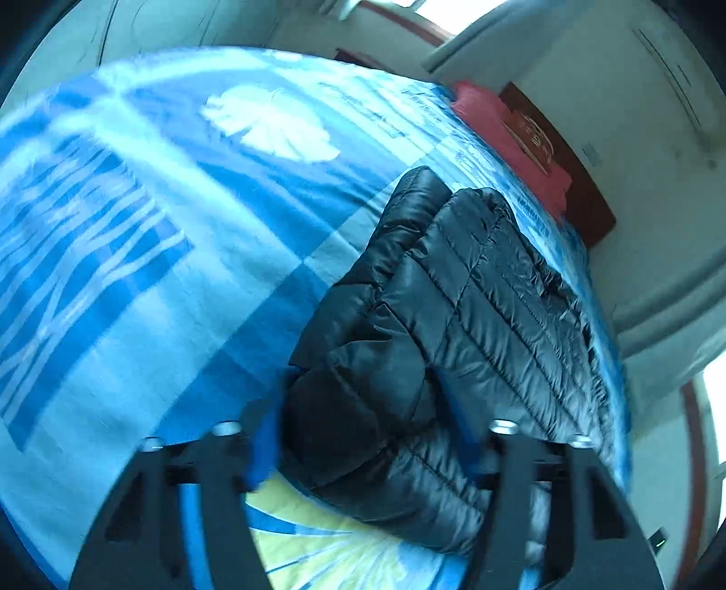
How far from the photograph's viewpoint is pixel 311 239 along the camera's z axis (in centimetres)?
16.2

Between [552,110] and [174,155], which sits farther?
[552,110]

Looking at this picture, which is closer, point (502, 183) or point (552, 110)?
point (502, 183)

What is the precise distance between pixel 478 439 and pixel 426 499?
4.8cm

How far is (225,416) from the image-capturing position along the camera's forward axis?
0.311 ft

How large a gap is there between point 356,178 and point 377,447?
0.683 ft

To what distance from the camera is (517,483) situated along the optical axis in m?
0.05

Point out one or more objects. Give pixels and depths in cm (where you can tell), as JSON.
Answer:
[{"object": "blue patterned bed cover", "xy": [135, 272], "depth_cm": 9.4}, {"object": "dark wooden headboard", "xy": [566, 159], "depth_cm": 118.6}, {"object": "black quilted puffer jacket", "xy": [458, 327]}]

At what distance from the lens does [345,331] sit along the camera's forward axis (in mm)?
116

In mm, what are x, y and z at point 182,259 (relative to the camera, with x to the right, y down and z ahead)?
(-89, -21, 111)

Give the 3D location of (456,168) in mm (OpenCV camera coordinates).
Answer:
(166, -248, 450)

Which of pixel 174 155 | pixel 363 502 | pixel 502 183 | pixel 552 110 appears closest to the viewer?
pixel 363 502

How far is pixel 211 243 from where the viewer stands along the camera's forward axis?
12.3 centimetres

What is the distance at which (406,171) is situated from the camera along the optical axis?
0.970ft

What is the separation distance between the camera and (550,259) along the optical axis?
599 mm

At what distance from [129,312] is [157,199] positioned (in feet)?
0.22

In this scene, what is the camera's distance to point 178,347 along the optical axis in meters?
0.10

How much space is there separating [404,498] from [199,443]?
7.8cm
